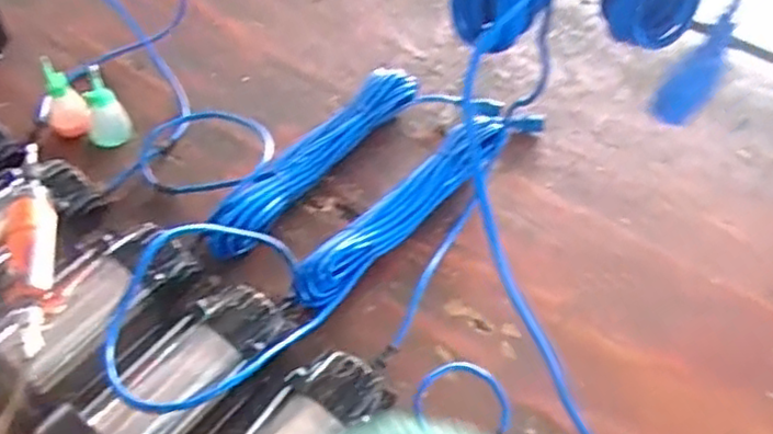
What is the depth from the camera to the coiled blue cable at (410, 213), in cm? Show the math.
Edges: (296, 300), (502, 120)
Physical size across the view ≈ 33.0 cm
Size in the image = √((502 - 296)² + (300 - 120)²) = 274 px
Focal length ≈ 700 px
Distance from the camera = focal length × physical size / size in the image = 700 × 33.0 / 274 = 84.3 cm
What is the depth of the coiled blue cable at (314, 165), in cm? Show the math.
Edges: (208, 251), (403, 71)
Physical size across the view ≈ 33.4 cm
Size in the image = √((403 - 208)² + (251 - 71)²) = 265 px
Distance from the camera = focal length × physical size / size in the image = 700 × 33.4 / 265 = 88.2 cm
